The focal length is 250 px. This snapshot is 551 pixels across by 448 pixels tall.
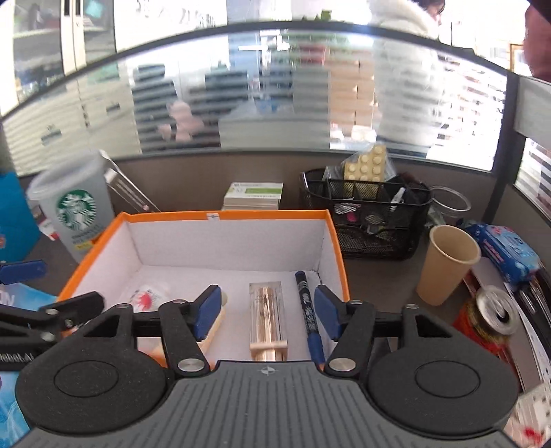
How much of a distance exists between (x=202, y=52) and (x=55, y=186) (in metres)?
0.313

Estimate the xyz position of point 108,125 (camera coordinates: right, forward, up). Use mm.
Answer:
(-324, 429, 212)

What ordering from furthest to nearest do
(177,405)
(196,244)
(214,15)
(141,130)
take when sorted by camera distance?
(214,15)
(141,130)
(196,244)
(177,405)

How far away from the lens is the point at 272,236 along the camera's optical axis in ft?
1.093

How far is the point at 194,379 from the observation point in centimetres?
5.0

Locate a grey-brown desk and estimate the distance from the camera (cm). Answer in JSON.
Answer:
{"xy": [379, 276], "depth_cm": 35.8}

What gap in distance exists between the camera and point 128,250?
0.352m

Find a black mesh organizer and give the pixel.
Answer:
(372, 221)

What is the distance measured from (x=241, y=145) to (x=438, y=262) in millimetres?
358

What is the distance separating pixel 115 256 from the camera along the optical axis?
31.7 cm

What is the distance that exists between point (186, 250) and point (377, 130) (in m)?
0.360

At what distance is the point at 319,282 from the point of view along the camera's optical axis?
349mm

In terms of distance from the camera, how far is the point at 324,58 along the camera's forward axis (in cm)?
32.4

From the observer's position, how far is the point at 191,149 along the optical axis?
17.49 inches

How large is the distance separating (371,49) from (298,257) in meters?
0.342

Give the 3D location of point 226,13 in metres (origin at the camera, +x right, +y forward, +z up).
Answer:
(-0.709, 3.355, 3.839)

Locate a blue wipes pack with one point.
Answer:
(506, 252)

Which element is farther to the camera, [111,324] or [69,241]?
[69,241]

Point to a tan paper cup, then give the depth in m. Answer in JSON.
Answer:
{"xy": [448, 265], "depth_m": 0.253}

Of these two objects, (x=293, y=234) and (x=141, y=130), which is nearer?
(x=293, y=234)

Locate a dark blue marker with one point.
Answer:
(308, 317)

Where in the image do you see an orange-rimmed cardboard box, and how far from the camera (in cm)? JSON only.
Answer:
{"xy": [224, 216], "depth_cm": 32.1}

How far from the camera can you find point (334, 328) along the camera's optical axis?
3.48 inches
